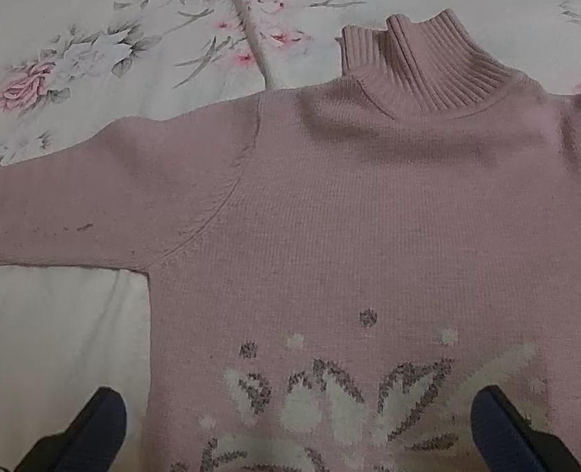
Tell me the distance from the viewpoint to the sweater at pixel (421, 252). Roughly is fine.
around 29 cm

How much is the distance from pixel (11, 171) to the sweater at pixel (421, 252)? Roughly is fine.
around 41 cm

distance from camera to pixel (323, 310)? Roughly is fine.
around 28 cm

